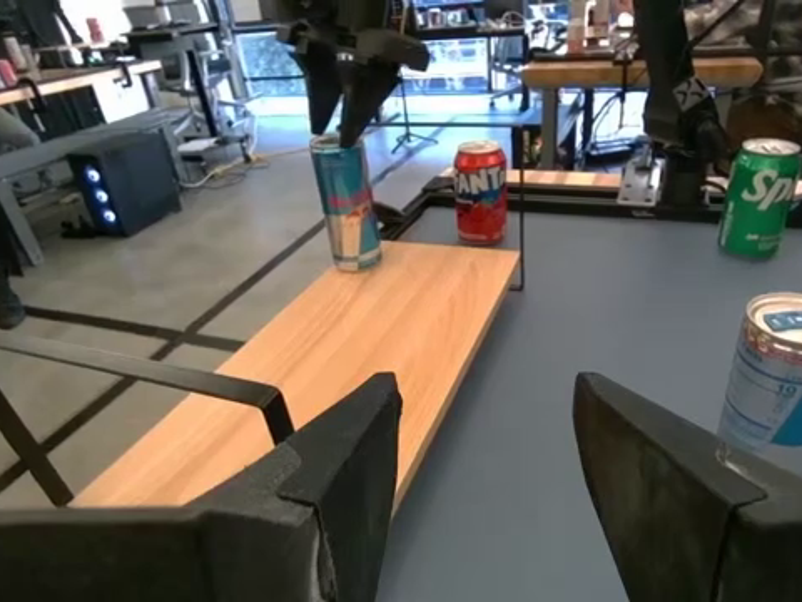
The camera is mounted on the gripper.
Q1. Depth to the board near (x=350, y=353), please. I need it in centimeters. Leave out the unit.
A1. 46.1

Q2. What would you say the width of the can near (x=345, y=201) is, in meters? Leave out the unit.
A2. 0.053

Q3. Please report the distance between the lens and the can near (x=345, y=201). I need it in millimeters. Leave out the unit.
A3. 542

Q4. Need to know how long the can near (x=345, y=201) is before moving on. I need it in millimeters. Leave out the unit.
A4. 145

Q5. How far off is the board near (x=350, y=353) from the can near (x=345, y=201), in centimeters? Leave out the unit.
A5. 16.7

